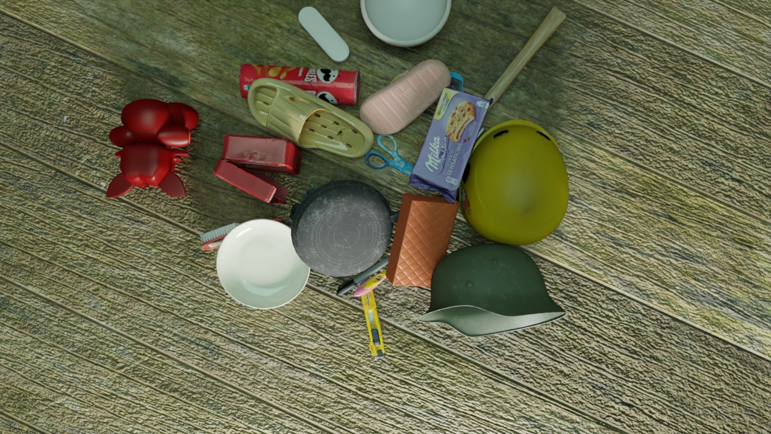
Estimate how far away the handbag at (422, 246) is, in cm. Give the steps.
Opposite edges: (431, 196), (410, 286)
Physical size across the line of sight: about 17.8 cm
Size in pixels = sqrt((431 - 410)^2 + (286 - 196)^2) = 92 px
Focal length: about 550 px
Depth = focal length * physical size / size in pixels = 550 * 17.8 / 92 = 106.4 cm
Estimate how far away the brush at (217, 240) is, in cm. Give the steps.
Opposite edges: (200, 246), (281, 218)
Physical size across the line of sight: about 17.4 cm
Size in pixels = sqrt((281 - 200)^2 + (246 - 218)^2) = 86 px
Depth = focal length * physical size / size in pixels = 550 * 17.4 / 86 = 111.3 cm
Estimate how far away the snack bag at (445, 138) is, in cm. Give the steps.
Opposite edges: (467, 92), (432, 190)
Physical size across the line of sight: about 19.6 cm
Size in pixels = sqrt((467 - 432)^2 + (190 - 92)^2) = 104 px
Depth = focal length * physical size / size in pixels = 550 * 19.6 / 104 = 103.7 cm
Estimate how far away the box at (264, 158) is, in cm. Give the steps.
Opposite edges: (223, 147), (299, 172)
Physical size across the line of sight: about 15.3 cm
Size in pixels = sqrt((299 - 223)^2 + (172 - 147)^2) = 80 px
Depth = focal length * physical size / size in pixels = 550 * 15.3 / 80 = 105.2 cm
